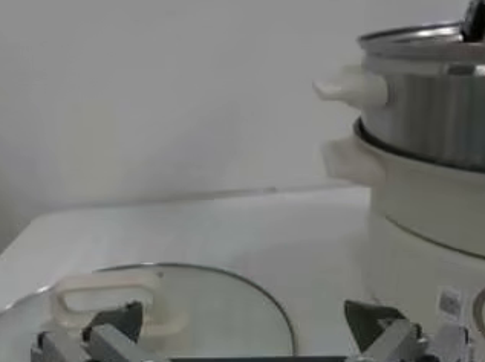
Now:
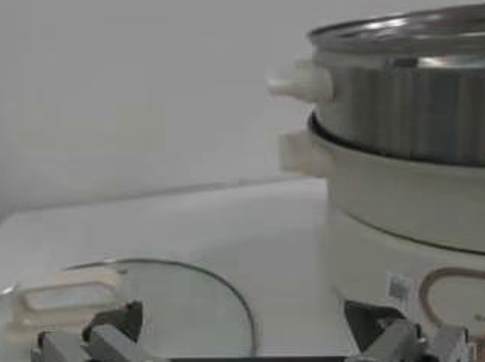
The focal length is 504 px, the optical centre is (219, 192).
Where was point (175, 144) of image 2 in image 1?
[207, 148]
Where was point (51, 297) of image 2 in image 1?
[88, 297]
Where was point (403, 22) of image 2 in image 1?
[450, 30]
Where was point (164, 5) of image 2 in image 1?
[202, 9]
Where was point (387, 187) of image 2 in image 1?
[443, 197]
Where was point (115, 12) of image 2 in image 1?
[153, 15]
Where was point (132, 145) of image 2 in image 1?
[164, 149]
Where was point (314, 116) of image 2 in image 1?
[360, 123]
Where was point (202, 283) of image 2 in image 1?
[238, 290]
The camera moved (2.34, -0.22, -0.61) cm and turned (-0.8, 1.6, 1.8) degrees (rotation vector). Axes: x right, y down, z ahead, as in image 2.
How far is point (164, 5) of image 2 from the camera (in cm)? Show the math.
In image 1: (202, 9)
Lens distortion: small
Corrected for the turn = (202, 9) rotated by (0.8, -1.6, -1.8) degrees = (182, 2)
Shift in x = 182 - 164 = 18 px
Pixels from centre = 182 - 219 = -37 px
Depth = (focal length * move right - pixels from centre * move ahead) / shift = (504 * 2.34 - (-37) * (-0.61)) / 18 = (1179.36 - 22.57) / 18 = 1156.79 / 18 = 64.3 cm
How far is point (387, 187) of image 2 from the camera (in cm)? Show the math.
In image 1: (443, 197)
Lens distortion: small
Corrected for the turn = (443, 197) rotated by (0.8, -1.6, -1.8) degrees = (426, 183)
Shift in x = 426 - 387 = 39 px
Pixels from centre = 426 - 219 = 207 px
Depth = (focal length * move right - pixels from centre * move ahead) / shift = (504 * 2.34 - 207 * (-0.61)) / 39 = (1179.36 - (-126.27)) / 39 = 1305.63 / 39 = 33.5 cm
